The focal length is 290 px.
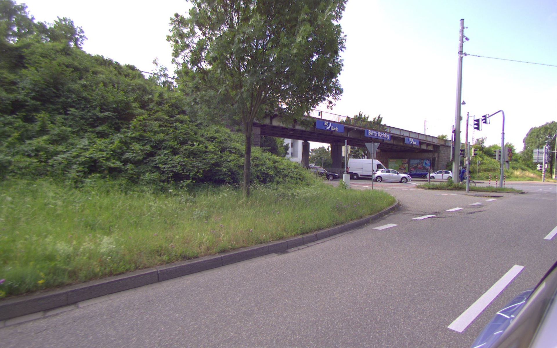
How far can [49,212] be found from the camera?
625 cm

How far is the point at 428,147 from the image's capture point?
52.8 m

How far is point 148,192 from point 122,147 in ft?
8.13

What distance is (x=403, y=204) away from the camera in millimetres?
12925

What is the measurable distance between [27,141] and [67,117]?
1991 mm

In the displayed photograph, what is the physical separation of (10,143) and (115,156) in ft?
9.38

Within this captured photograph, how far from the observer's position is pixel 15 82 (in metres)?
11.2

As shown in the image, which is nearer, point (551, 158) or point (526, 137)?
point (551, 158)

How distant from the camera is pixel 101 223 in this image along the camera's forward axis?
5704mm

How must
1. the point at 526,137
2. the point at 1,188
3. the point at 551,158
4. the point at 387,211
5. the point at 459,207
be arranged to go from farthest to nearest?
the point at 526,137 → the point at 551,158 → the point at 459,207 → the point at 387,211 → the point at 1,188

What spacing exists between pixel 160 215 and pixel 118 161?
4.98 meters

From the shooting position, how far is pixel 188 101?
8.70 metres

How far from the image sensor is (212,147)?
1359 centimetres

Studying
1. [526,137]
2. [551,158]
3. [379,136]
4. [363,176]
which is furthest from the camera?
[526,137]

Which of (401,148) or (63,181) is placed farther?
(401,148)

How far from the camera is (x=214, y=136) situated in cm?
1484

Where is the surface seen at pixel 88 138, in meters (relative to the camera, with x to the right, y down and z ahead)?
(-6.55, -1.10, 10.15)

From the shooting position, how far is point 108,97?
12243mm

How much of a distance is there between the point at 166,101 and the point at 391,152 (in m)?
53.3

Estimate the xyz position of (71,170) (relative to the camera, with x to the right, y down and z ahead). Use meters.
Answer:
(-6.47, -0.01, 9.16)

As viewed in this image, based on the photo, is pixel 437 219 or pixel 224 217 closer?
pixel 224 217

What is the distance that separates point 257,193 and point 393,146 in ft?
153

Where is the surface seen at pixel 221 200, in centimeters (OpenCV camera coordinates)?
(-165, 90, 889)
